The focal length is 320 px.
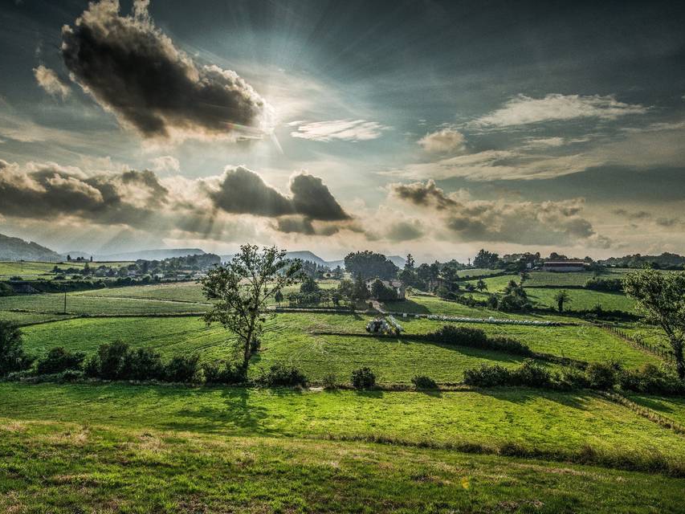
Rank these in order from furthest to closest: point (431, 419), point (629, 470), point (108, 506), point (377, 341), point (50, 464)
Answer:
point (377, 341)
point (431, 419)
point (629, 470)
point (50, 464)
point (108, 506)

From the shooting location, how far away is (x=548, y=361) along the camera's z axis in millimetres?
58024

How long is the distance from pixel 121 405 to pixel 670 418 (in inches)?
2259

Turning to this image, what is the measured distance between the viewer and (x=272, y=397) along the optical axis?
123ft

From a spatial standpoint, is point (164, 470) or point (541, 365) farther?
point (541, 365)

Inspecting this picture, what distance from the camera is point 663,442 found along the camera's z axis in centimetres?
2835

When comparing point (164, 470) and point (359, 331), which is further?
point (359, 331)

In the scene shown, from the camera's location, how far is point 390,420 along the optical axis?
30.9 m

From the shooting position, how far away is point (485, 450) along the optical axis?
81.2 feet

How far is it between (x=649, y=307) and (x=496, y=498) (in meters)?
50.4

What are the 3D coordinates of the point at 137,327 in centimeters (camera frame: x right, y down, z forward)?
(-4929, 1724, 7607)

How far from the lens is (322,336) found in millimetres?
71199

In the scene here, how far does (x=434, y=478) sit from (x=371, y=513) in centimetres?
544

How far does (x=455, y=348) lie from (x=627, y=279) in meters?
30.1

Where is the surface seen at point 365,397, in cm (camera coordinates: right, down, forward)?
(279, 1719, 3857)

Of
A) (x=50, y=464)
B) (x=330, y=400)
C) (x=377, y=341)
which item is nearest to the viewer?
(x=50, y=464)

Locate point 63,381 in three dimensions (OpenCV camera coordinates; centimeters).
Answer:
(-3478, 1576, 3937)

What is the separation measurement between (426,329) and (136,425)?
211 ft

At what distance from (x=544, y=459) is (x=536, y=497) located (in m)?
9.78

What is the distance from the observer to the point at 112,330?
7205 centimetres

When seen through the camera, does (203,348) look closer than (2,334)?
No

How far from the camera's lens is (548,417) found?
3358 cm

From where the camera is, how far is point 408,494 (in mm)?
16000
